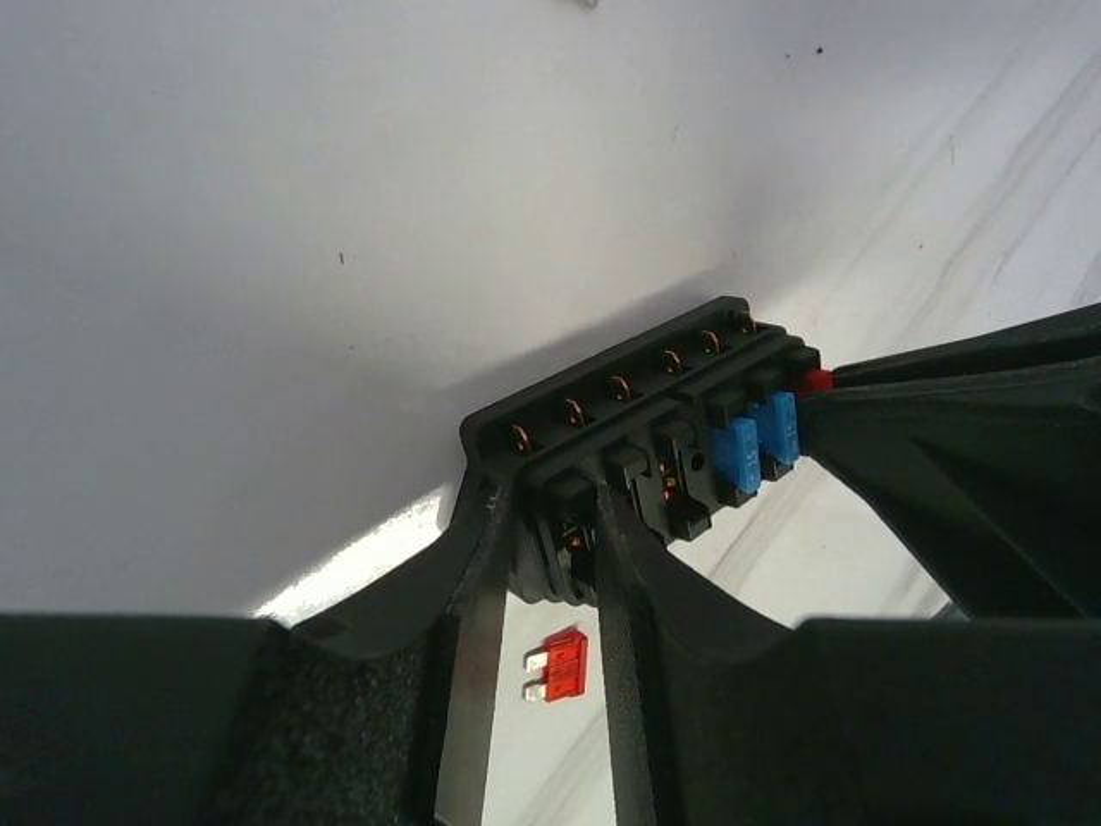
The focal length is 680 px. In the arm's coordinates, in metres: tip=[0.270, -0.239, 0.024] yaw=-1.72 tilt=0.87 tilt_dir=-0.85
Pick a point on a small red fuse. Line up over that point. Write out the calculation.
Small red fuse: pixel (563, 654)
Where the gripper would land: (522, 496)
Gap right in the image ≈ 0.024 m
Gap up in the image ≈ -0.059 m
Image right, in the arm's axes = (cos(yaw), sin(yaw)) = (cos(-1.72), sin(-1.72)) = (-0.149, -0.989)
Image up, in the arm's axes = (-sin(yaw), cos(yaw)) = (0.989, -0.149)
Move = gap right × image right + gap up × image up = 0.024 × (-0.149, -0.989) + (-0.059) × (0.989, -0.149) = (-0.062, -0.015) m
Goal = tip + move = (0.270, -0.239) + (-0.062, -0.015) = (0.208, -0.254) m
Length of the move = √((-0.062)² + (-0.015)²) = 0.064 m
Lined up before moving (within 0.02 m)? 0.064 ≥ 0.02, so no
